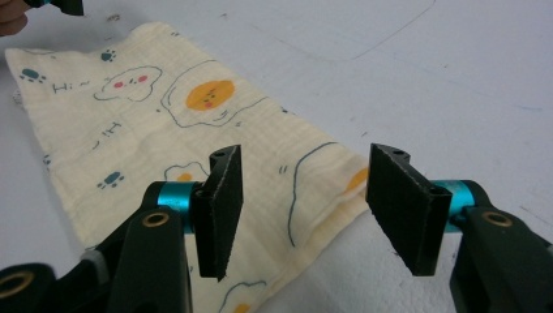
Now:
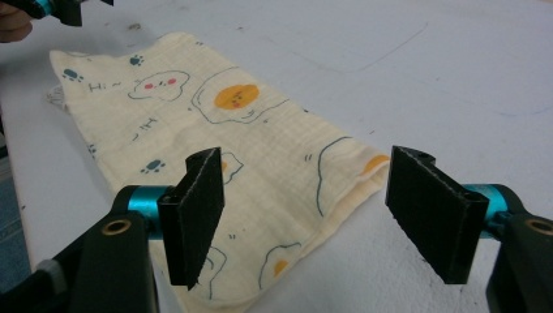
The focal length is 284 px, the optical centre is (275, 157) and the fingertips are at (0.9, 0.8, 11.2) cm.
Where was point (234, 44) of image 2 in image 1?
[214, 34]
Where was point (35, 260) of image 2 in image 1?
out of view
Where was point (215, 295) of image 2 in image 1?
out of view
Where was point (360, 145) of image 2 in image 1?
[346, 153]
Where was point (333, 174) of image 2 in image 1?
[309, 192]
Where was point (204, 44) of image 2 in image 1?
[179, 35]
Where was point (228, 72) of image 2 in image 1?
[203, 66]
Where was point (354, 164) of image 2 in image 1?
[336, 179]
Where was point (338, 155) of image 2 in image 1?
[317, 168]
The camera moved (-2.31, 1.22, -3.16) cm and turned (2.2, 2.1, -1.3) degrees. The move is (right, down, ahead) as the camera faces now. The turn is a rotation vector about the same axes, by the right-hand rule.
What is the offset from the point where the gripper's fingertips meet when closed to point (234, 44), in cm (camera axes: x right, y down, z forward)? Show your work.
Same point in image 1: (214, 34)
Lens distortion: small
Without the rotation = (214, 34) rotated by (-2.2, -2.1, 1.3) degrees = (207, 44)
Shift in x = 207 - 234 = -27 px
Pixels from centre = 207 - 275 = -68 px
Depth = (focal length * move right - pixels from centre * move ahead) / shift = (284 * (-2.31) - (-68) * (-3.16)) / (-27) = (-656.04 - 214.88) / (-27) = -870.92 / (-27) = 32.3 cm
Right of the camera = (x - centre x) * depth / focal length = (234 - 275) * 32.3 / 284 = -4.7 cm
Down from the camera = (y - centre y) * depth / focal length = (44 - 157) * 32.3 / 284 = -12.9 cm
From the fingertips = (right, down, depth) - fingertips = (-4.7, -12.9, 32.3) - (0.9, 0.8, 11.2) = (-5.6, -13.7, 21.1) cm
Is that point where the fingertips would close? no
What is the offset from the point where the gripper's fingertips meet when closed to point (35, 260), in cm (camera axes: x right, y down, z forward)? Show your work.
Same point in image 1: out of view, so can't triangulate
Depth by eye ~ 17.2 cm
Right of the camera ~ -14.7 cm
Down from the camera ~ 6.3 cm
From the fingertips = (right, down, depth) - fingertips = (-14.7, 6.3, 17.2) - (0.9, 0.8, 11.2) = (-15.6, 5.5, 6.0) cm
Is that point where the fingertips would close? no
